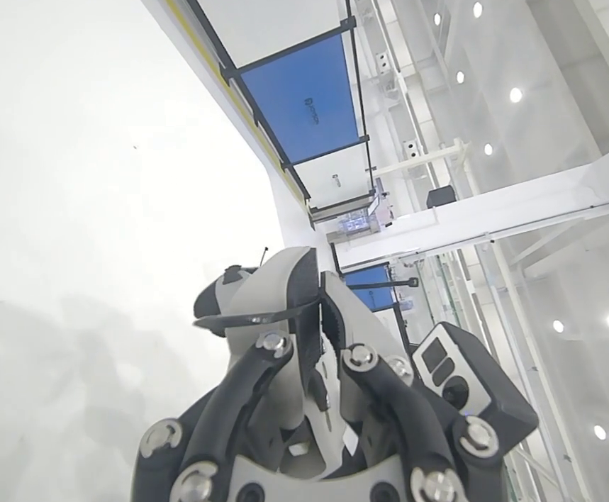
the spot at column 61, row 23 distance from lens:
24 cm
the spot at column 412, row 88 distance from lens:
497 cm
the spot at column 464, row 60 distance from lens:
446 cm
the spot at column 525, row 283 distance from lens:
425 cm
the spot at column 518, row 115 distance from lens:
374 cm
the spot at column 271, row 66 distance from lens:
191 cm
